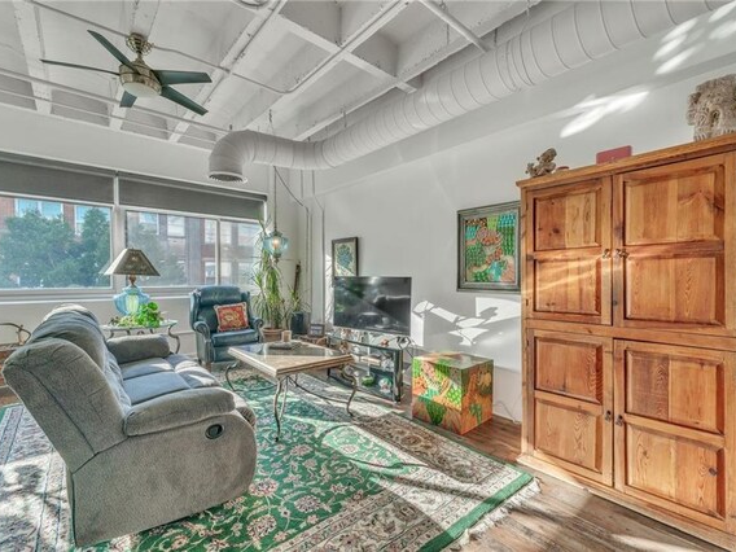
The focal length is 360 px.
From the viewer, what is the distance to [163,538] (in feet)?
5.78

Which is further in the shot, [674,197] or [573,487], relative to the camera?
[573,487]

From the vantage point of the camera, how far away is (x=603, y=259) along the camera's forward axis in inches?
80.1

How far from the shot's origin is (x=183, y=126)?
441 cm

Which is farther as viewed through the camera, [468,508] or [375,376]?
[375,376]

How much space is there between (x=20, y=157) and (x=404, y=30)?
4.44 metres

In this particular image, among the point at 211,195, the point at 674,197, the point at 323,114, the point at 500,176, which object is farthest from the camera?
the point at 211,195

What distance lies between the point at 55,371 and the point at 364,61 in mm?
2778

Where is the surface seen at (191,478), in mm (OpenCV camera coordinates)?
(-878, 1010, 1830)

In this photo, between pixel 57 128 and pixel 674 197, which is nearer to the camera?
pixel 674 197

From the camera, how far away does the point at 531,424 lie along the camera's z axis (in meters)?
2.36

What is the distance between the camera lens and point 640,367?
1.91 metres

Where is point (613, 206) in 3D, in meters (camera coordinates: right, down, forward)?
(1.37, -0.39, 1.99)

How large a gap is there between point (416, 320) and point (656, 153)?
2649mm

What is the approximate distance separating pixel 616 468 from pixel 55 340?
292 centimetres

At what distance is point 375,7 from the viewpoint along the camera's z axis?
7.57 feet

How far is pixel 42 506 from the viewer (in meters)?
2.00

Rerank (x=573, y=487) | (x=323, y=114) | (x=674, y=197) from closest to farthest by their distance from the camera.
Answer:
(x=674, y=197) < (x=573, y=487) < (x=323, y=114)

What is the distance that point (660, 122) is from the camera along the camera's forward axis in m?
2.36

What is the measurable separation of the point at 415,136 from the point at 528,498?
3337 mm

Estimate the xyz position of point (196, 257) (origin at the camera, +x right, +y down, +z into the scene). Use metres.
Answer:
(-2.57, -0.28, 5.51)

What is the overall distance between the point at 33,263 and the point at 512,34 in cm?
555

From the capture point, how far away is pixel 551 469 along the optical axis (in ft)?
7.35
